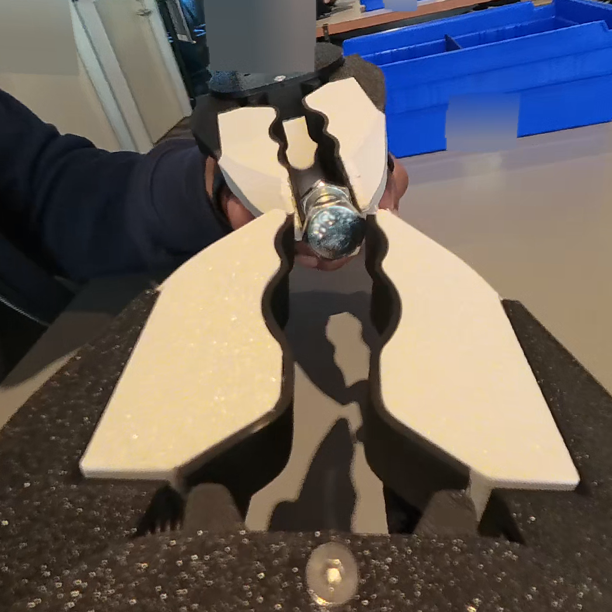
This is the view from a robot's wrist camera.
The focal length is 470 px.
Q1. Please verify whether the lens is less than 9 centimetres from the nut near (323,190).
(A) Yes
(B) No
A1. B

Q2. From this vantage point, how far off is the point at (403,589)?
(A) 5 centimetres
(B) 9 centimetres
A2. A

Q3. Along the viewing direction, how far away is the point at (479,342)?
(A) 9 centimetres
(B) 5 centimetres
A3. A

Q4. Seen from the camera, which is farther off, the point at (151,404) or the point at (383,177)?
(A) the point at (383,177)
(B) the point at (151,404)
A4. A

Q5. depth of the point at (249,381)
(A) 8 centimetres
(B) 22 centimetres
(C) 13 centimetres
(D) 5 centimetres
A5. A

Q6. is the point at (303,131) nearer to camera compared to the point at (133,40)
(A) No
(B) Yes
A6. B

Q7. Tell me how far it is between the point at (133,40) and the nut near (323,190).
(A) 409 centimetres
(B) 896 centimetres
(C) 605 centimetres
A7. A

